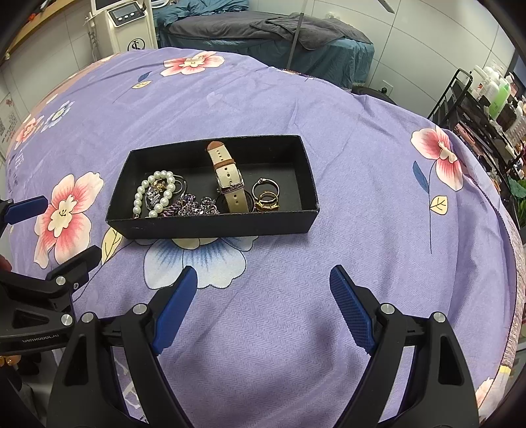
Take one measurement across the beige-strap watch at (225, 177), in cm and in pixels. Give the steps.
Real size: about 1.9 cm
Edge pixels: (217, 180), (240, 173)
Apparent size = sqrt((240 - 217)^2 + (180 - 173)^2) = 24 px
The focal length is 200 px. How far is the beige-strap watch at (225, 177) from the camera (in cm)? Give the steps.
Depth = focal length * real size / apparent size = 200 * 1.9 / 24 = 15.8 cm
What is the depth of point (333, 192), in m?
0.21
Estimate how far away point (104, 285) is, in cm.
15.1
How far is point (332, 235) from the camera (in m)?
0.19
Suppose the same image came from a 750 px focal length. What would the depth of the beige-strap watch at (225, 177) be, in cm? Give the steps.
Depth = focal length * real size / apparent size = 750 * 1.9 / 24 = 59.4 cm
